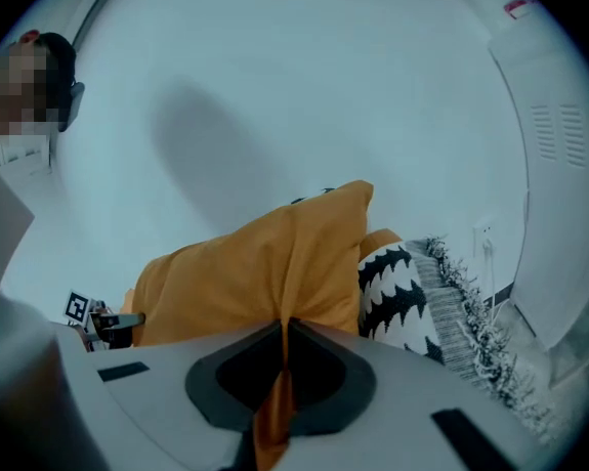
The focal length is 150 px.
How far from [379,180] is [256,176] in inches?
9.45

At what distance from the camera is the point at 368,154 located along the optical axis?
9.84 inches

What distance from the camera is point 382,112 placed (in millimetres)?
214

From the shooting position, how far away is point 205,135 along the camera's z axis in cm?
27.9

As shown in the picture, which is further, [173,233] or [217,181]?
[173,233]

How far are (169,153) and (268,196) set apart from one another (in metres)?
0.300

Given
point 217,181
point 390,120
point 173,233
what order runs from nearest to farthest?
point 390,120 → point 217,181 → point 173,233

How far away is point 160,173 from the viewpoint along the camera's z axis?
1.090 ft

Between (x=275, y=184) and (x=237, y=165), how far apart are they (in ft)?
0.304

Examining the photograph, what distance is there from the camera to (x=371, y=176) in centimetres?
26.5

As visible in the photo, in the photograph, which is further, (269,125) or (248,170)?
(248,170)

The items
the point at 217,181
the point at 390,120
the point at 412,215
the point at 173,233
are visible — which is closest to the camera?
the point at 390,120

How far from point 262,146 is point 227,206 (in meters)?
0.154

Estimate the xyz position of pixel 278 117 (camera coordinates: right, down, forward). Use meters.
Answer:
(-0.028, -0.221, 0.248)

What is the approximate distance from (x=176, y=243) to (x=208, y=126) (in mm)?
358

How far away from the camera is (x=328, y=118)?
0.237m

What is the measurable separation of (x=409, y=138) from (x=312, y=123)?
17.9 centimetres

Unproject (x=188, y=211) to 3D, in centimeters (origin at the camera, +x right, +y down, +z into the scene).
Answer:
(-28.3, -6.7, 36.4)

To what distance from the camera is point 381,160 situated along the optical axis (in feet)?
0.819

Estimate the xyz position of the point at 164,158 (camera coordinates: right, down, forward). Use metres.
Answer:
(-0.345, -0.211, 0.313)

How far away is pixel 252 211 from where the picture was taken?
33.2 centimetres

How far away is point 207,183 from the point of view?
1.062 feet

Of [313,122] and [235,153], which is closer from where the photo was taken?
[313,122]
